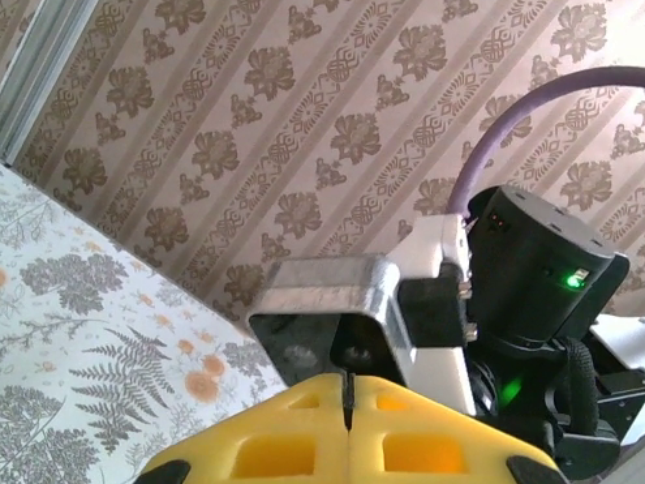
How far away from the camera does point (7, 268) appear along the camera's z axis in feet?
1.739

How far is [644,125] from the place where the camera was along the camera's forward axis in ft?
2.055

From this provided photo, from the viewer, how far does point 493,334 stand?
219 mm

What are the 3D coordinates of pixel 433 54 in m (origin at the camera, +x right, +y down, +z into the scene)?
(0.140, -0.237, 0.625)

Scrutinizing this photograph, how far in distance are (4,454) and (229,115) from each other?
1.480ft

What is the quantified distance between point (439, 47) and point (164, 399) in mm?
516

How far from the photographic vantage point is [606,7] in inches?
23.02

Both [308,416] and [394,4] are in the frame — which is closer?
[308,416]

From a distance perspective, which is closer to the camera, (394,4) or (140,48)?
(394,4)

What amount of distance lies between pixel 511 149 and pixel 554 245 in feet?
1.636

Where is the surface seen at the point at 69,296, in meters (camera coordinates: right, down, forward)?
(-0.270, 0.058, 0.553)

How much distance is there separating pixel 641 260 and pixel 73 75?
0.820 m

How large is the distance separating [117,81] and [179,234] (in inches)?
8.87

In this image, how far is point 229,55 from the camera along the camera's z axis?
65.3cm

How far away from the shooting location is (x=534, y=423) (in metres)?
0.231

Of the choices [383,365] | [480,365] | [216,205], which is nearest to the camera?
[383,365]

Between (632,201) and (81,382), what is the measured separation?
0.687m

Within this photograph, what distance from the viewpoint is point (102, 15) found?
654 mm

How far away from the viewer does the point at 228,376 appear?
0.610 m

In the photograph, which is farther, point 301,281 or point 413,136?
point 413,136

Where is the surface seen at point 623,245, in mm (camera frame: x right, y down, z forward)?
(413, 5, 681)

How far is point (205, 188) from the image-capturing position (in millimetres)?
717

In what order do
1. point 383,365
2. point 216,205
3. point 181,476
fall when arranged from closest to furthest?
point 181,476
point 383,365
point 216,205
